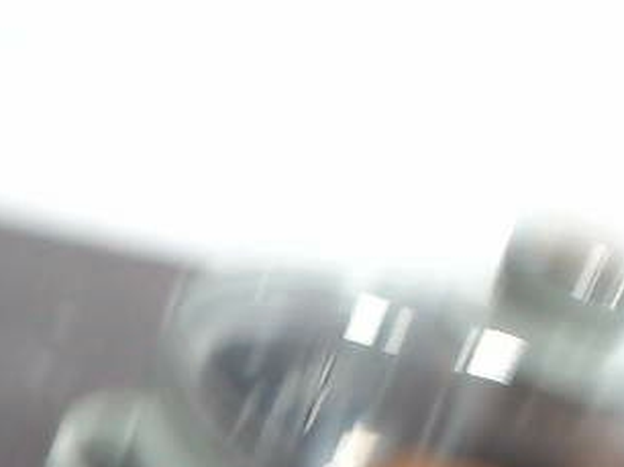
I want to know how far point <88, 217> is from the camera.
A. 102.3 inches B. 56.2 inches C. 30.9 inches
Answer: C
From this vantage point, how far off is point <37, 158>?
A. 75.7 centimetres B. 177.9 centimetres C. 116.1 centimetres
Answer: A
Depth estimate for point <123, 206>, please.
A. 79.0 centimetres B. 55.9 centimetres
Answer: A
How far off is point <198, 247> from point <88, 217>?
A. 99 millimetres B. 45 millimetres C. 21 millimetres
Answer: A
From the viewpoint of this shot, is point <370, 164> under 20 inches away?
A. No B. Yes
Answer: A
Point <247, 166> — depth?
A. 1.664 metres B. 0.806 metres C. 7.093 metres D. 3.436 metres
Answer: B
